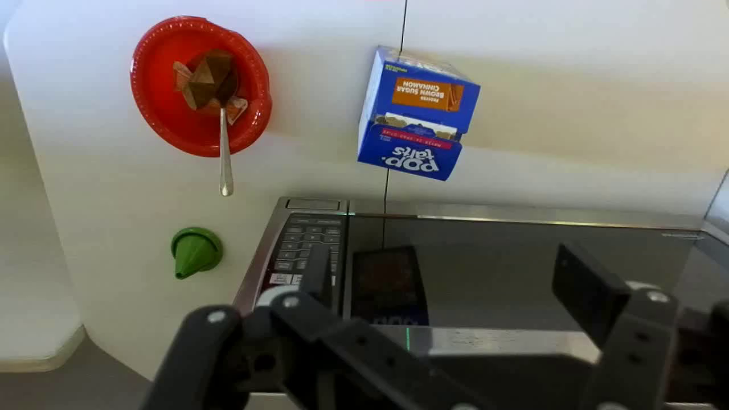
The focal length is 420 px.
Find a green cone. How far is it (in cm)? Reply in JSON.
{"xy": [197, 253], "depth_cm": 57.2}
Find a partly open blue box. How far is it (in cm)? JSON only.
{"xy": [420, 111], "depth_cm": 37.3}
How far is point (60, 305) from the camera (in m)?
0.651
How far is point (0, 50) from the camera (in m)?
0.524
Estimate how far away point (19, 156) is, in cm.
60.3
